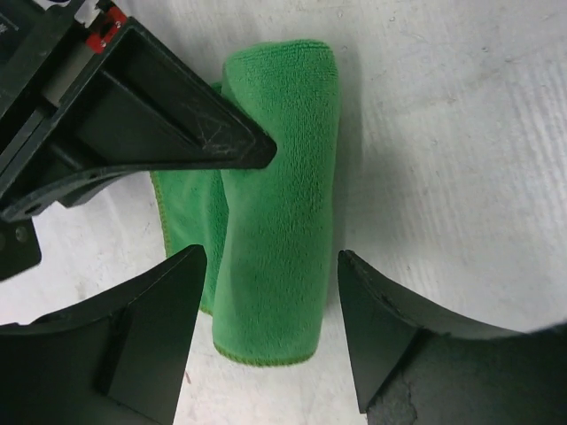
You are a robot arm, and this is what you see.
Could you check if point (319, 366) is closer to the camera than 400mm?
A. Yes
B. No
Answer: A
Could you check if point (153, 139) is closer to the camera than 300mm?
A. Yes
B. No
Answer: A
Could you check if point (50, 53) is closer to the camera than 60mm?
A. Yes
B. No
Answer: B
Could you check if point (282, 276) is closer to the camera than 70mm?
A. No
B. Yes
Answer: A
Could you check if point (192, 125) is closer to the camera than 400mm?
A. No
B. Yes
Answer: B
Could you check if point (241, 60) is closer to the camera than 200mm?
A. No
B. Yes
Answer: B
